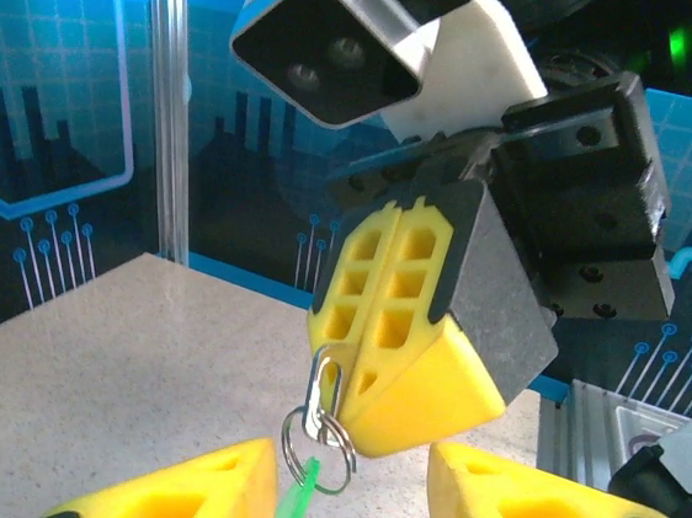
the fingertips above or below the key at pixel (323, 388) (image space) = below
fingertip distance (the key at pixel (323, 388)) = 0.030 meters
